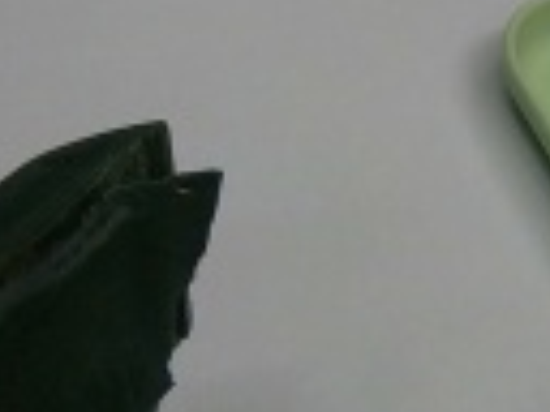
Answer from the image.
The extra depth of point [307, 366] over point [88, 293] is 4 in.
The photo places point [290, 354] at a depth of 8 in.
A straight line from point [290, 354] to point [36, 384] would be 5 in long.
